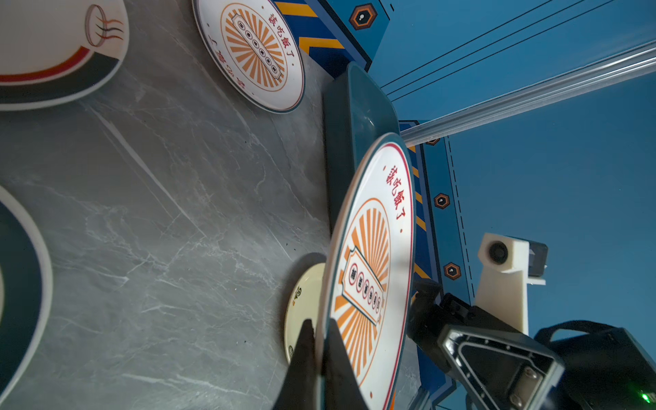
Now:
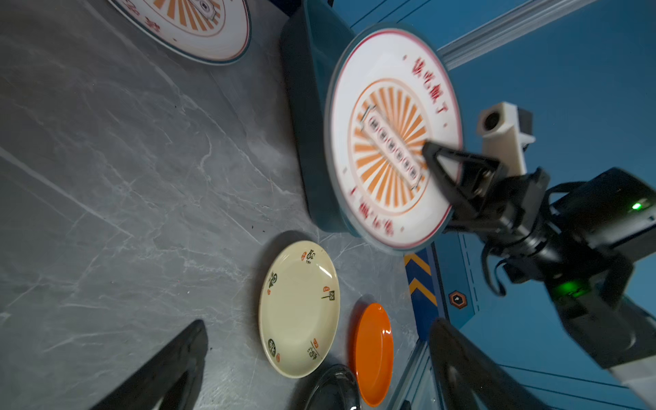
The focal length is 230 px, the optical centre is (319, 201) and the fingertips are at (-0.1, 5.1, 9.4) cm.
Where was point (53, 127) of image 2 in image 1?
[171, 150]
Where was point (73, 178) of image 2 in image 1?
[177, 187]
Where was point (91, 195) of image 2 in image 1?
[185, 201]
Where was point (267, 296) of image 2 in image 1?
[292, 307]
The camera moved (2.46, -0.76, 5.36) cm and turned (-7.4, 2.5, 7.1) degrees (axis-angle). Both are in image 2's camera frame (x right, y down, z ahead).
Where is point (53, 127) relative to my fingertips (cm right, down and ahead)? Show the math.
Match in image 1: (171, 150)
Lens distortion: small
Without the rotation = (171, 150) rotated by (7.4, -2.5, -7.1) degrees = (144, 137)
Parallax in x = 144 - 53 = 91 px
Pixels from centre = 144 - 319 = -175 px
Depth = (focal length * move right - pixels from centre * move ahead) / parallax = (230 * 2.46 - (-175) * 5.36) / 91 = (565.8 - (-938)) / 91 = 1503.8 / 91 = 16.5 cm
Right of the camera: about -19.2 cm
Down from the camera: about -4.9 cm
From the fingertips = (right, down, depth) - fingertips = (-19.2, -4.9, 16.5) - (-0.1, 5.1, 9.4) = (-19.1, -10.0, 7.1) cm
Between the fingers? no
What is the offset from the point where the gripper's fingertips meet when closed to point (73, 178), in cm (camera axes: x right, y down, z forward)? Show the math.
Match in image 1: (177, 187)
Lens distortion: small
Without the rotation = (177, 187) rotated by (7.4, -2.5, -7.1) degrees = (158, 175)
Parallax in x = 158 - 73 = 85 px
Pixels from centre = 158 - 319 = -161 px
Depth = (focal length * move right - pixels from centre * move ahead) / parallax = (230 * 2.46 - (-161) * 5.36) / 85 = (565.8 - (-862.96)) / 85 = 1428.76 / 85 = 16.8 cm
Right of the camera: about -18.0 cm
Down from the camera: about -1.5 cm
From the fingertips = (right, down, depth) - fingertips = (-18.0, -1.5, 16.8) - (-0.1, 5.1, 9.4) = (-17.9, -6.6, 7.4) cm
Between the fingers? no
